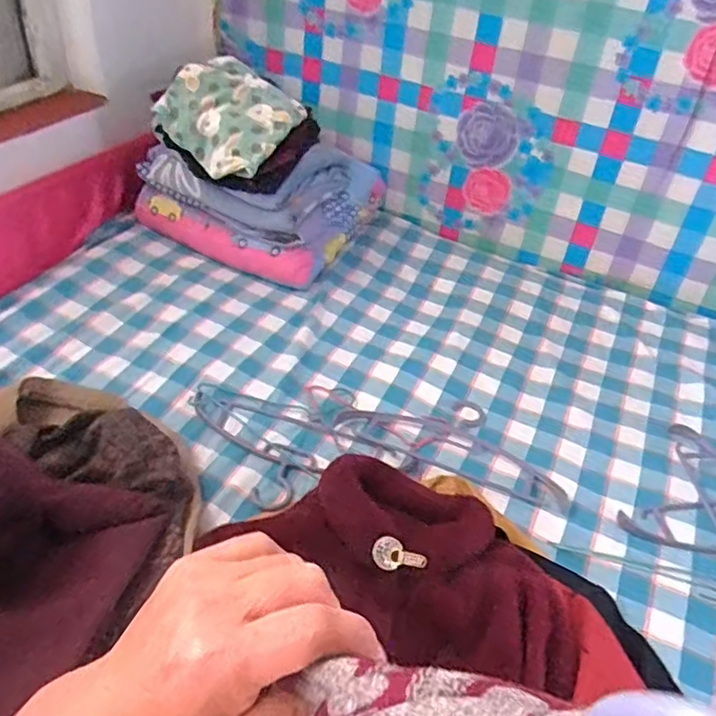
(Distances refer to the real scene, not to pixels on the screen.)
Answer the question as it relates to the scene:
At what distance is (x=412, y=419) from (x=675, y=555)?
1.483ft

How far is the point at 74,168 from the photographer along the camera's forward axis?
1.345 m

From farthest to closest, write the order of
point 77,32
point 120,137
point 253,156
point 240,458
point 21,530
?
point 120,137 → point 77,32 → point 253,156 → point 240,458 → point 21,530

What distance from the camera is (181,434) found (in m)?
1.054

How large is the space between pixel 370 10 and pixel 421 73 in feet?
0.571

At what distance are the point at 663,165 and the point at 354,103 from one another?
70.6cm

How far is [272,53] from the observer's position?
5.044 feet

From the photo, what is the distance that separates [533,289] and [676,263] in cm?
30.0

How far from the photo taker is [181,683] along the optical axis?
23.3 cm

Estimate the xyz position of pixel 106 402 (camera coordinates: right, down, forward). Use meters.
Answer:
(-0.413, 0.074, 1.043)

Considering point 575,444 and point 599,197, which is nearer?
point 575,444

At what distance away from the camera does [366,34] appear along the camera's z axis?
1.405 m

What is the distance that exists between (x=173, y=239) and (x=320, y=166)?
0.377 meters

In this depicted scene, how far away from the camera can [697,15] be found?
1.095 metres

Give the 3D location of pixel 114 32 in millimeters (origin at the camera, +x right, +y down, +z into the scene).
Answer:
(-532, -711, 1384)

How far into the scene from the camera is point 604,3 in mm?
1159

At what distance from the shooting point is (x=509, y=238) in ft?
4.953

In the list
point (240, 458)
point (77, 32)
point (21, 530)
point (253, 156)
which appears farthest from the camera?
point (77, 32)

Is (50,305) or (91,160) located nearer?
(50,305)

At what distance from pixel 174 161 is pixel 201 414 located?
601 millimetres

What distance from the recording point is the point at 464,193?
1.486 m

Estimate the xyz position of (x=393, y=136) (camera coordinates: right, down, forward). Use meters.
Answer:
(0.083, -0.521, 1.491)

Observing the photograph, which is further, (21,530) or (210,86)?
(210,86)
